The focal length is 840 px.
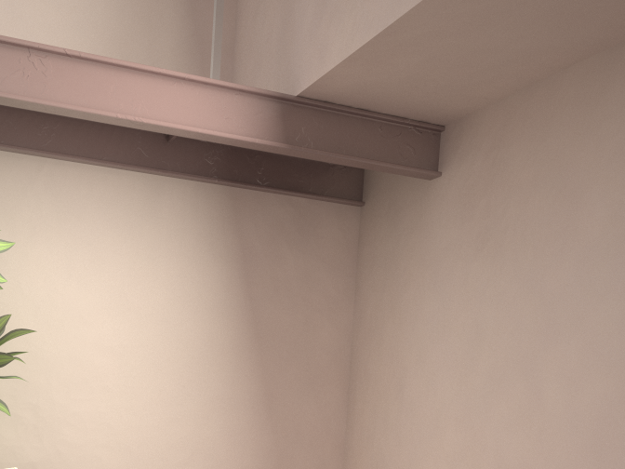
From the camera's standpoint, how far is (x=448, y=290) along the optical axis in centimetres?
356

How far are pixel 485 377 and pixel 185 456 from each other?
4.89 feet

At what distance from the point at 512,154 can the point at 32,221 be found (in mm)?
2016

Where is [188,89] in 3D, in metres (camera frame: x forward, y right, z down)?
(3.37, -0.47, -0.52)

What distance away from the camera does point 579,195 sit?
116 inches

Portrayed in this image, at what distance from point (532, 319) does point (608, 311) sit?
37cm

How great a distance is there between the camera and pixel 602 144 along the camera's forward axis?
9.47 feet

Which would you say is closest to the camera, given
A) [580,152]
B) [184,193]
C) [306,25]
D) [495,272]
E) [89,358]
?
[580,152]

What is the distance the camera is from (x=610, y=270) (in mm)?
2737

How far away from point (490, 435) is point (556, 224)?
796mm

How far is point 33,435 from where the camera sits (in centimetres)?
359

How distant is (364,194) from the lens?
4.40m

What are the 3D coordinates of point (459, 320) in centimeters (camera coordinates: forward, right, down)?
(345, 60, 34)

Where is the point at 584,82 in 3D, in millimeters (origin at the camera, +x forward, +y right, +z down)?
(3023, 894, -479)

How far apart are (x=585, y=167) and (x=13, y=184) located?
7.61 ft

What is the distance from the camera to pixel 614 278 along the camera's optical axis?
8.91 feet

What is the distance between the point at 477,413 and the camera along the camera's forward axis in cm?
323

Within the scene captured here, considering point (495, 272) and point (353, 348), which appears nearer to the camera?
point (495, 272)

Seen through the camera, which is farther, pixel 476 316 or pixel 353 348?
pixel 353 348

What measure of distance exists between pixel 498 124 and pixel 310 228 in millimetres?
1172

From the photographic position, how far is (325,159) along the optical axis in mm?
3601

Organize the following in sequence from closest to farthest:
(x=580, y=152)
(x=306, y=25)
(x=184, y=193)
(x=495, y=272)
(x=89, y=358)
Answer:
(x=580, y=152) < (x=495, y=272) < (x=306, y=25) < (x=89, y=358) < (x=184, y=193)

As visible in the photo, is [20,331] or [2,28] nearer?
[20,331]
